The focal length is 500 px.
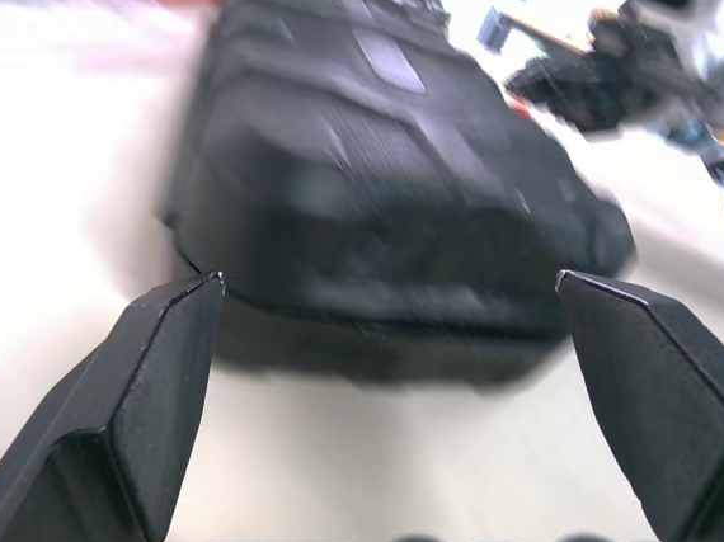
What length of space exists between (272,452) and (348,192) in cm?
6.5

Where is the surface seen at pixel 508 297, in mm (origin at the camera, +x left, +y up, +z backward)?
(-41, -7, -140)

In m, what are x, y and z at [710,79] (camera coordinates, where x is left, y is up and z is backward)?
(-0.214, 0.118, -0.307)

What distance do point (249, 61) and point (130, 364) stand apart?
107 millimetres

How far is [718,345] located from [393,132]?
89 millimetres

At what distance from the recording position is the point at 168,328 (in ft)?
0.24

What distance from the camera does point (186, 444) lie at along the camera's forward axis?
7.9 centimetres

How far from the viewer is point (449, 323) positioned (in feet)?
0.45

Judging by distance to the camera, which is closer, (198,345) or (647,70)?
(198,345)

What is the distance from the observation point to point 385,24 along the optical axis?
0.22 meters

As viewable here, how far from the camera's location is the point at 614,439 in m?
0.09

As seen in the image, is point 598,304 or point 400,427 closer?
point 598,304

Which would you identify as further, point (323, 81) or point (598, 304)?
point (323, 81)

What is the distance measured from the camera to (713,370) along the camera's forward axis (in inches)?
2.60

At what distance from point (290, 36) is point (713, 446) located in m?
0.17

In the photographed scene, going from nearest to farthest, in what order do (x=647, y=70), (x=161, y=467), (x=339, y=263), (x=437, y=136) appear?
1. (x=161, y=467)
2. (x=339, y=263)
3. (x=437, y=136)
4. (x=647, y=70)

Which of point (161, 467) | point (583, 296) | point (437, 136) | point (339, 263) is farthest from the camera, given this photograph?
point (437, 136)

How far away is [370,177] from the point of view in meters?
0.11

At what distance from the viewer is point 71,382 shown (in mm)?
64

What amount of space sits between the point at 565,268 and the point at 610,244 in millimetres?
20

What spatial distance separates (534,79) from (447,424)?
0.700 ft

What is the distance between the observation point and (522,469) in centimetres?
14.8

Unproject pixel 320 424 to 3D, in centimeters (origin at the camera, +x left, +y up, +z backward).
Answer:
(1.1, -4.1, -13.3)
